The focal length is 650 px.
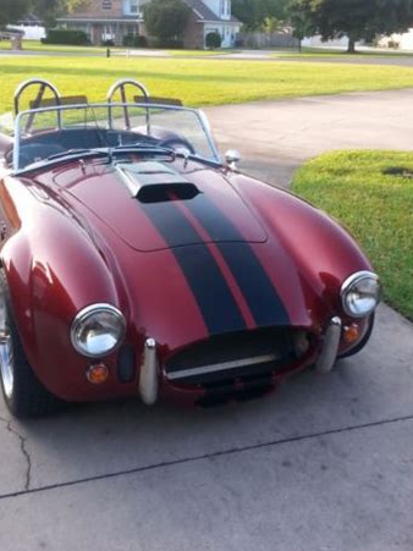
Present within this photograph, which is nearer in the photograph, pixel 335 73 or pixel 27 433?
pixel 27 433

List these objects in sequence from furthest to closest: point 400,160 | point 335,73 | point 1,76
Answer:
point 335,73
point 1,76
point 400,160

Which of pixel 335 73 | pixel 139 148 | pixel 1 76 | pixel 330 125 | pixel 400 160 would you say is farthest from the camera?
pixel 335 73

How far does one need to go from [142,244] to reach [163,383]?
67 centimetres

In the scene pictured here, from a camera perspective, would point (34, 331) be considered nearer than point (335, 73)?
Yes

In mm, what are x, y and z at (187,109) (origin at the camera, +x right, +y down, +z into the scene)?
(-135, -1192, 4575)

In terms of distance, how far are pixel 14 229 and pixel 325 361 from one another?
172cm

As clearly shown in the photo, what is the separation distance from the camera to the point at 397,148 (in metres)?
9.79

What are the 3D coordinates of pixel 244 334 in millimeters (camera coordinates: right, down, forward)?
(163, 248, 2770)

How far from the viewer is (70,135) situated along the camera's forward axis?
4160mm

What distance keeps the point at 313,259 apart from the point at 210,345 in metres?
0.69

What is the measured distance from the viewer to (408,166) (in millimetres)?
8180

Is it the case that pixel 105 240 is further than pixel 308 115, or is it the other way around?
pixel 308 115

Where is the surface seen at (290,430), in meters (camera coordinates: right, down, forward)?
(0.38, 0.71, 3.00)

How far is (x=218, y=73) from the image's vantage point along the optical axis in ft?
74.0

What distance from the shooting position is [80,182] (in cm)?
355

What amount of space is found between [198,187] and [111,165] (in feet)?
1.89

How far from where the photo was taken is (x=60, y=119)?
4244 millimetres

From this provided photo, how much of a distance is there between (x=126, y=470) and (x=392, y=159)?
23.1ft

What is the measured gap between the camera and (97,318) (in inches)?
99.5

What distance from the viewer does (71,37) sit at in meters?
53.5

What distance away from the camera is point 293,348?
2.91 metres

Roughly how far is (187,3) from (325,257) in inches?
2239
